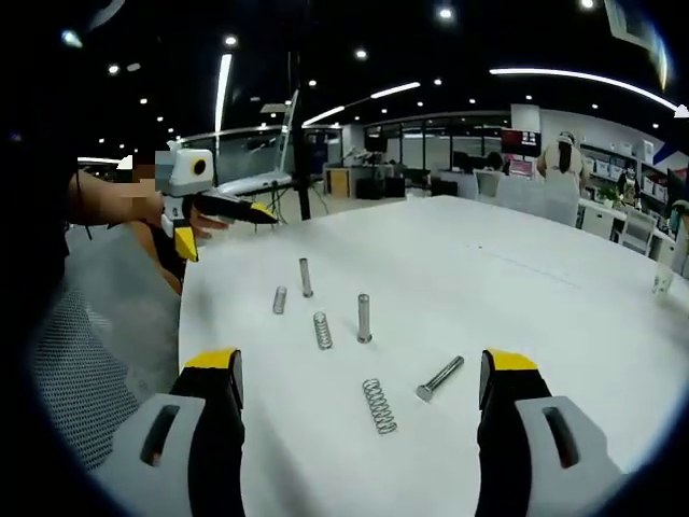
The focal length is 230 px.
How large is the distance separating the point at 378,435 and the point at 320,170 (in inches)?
236.96

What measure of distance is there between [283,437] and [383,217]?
2.329 ft

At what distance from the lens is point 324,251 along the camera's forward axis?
0.50 metres

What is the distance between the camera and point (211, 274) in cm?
40.9

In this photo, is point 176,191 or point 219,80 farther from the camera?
point 219,80

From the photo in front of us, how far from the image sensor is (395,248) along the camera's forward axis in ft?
1.63

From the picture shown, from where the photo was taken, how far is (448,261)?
16.59 inches

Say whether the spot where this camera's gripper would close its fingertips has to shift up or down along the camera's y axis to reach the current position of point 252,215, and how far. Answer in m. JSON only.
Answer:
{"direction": "up", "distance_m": 0.120}

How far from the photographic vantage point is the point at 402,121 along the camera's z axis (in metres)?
5.13

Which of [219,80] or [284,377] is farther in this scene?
[219,80]

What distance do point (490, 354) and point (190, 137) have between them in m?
6.58

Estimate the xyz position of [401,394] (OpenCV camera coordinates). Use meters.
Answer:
(0.042, 0.125, 0.172)

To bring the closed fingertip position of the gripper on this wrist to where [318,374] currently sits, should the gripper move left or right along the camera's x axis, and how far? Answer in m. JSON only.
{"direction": "left", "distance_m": 0.038}

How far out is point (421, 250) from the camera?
479 millimetres

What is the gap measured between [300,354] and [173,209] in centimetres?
24.9

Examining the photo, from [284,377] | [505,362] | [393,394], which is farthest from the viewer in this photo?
[284,377]

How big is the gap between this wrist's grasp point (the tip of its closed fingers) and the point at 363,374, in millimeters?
91

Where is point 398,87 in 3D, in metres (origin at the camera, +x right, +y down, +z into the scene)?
(1.025, -3.742, 4.049)

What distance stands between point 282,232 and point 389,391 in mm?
565

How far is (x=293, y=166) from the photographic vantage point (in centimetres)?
74.4

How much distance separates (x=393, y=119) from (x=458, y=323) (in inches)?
244.10

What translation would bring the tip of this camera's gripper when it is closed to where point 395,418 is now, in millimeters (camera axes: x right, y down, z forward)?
(31, 73, 24)

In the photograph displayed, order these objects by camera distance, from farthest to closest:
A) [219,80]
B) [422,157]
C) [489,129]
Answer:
[422,157], [489,129], [219,80]

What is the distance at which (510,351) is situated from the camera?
0.636ft

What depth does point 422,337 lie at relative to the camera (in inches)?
9.40

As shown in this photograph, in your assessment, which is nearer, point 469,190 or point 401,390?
point 401,390

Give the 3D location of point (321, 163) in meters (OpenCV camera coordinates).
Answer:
(-0.829, -2.380, 5.576)
